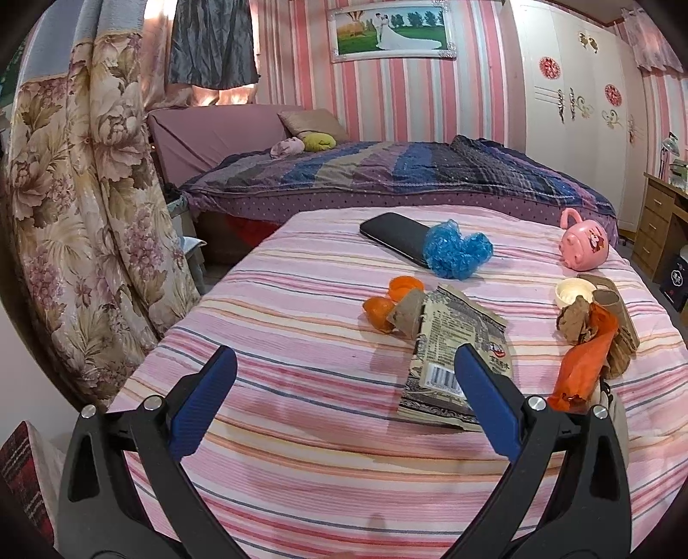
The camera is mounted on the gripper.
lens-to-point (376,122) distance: 2522 millimetres
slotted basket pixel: no slotted basket visible
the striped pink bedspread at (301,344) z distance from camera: 241 millimetres
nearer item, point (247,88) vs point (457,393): point (457,393)
